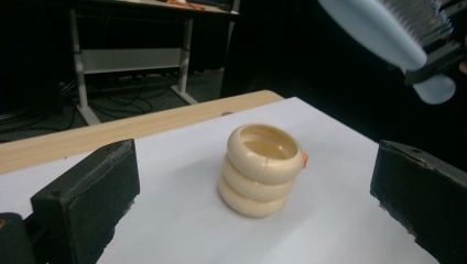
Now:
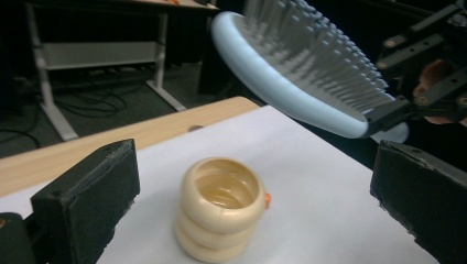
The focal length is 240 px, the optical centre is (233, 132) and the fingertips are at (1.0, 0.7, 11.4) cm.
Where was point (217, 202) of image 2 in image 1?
[262, 155]
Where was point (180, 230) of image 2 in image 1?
[224, 187]
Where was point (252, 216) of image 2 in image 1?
[292, 169]
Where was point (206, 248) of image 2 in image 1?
[249, 200]
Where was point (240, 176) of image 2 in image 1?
[279, 141]
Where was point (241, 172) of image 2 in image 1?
[280, 138]
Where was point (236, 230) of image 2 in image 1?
[278, 181]
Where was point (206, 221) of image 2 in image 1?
[252, 170]
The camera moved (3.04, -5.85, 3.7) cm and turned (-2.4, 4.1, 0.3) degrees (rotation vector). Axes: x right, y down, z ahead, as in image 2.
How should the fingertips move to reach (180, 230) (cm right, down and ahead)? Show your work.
Match in image 1: (224, 187)
Lens distortion: small
Corrected for the turn = (224, 187) rotated by (2.4, -4.1, -0.3) degrees = (207, 177)
Parallax in y = 177 - 230 = -53 px
Pixels from centre = 177 - 132 = 45 px
Depth = (focal length * move down - pixels from centre * move ahead) / parallax = (240 * (-5.85) - 45 * 3.7) / (-53) = (-1404 - 166.5) / (-53) = -1570.5 / (-53) = 29.6 cm
Right of the camera = (x - centre x) * depth / focal length = (180 - 233) * 29.6 / 240 = -6.5 cm
Down from the camera = (y - centre y) * depth / focal length = (230 - 132) * 29.6 / 240 = 12.1 cm
Offset = (right, down, depth) - fingertips = (-6.5, 12.1, 29.6) - (1.0, 0.7, 11.4) = (-7.5, 11.4, 18.2) cm
Between the fingers? no
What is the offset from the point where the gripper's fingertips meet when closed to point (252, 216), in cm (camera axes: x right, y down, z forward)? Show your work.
Match in image 1: (292, 169)
Lens distortion: small
Corrected for the turn = (292, 169) rotated by (2.4, -4.1, -0.3) degrees = (274, 158)
Parallax in y = 158 - 216 = -58 px
Pixels from centre = 158 - 132 = 26 px
Depth = (focal length * move down - pixels from centre * move ahead) / parallax = (240 * (-5.85) - 26 * 3.7) / (-58) = (-1404 - 96.2) / (-58) = -1500.2 / (-58) = 25.9 cm
Right of the camera = (x - centre x) * depth / focal length = (252 - 233) * 25.9 / 240 = 2.1 cm
Down from the camera = (y - centre y) * depth / focal length = (216 - 132) * 25.9 / 240 = 9.1 cm
Offset = (right, down, depth) - fingertips = (2.1, 9.1, 25.9) - (1.0, 0.7, 11.4) = (1.1, 8.4, 14.5) cm
Between the fingers? no
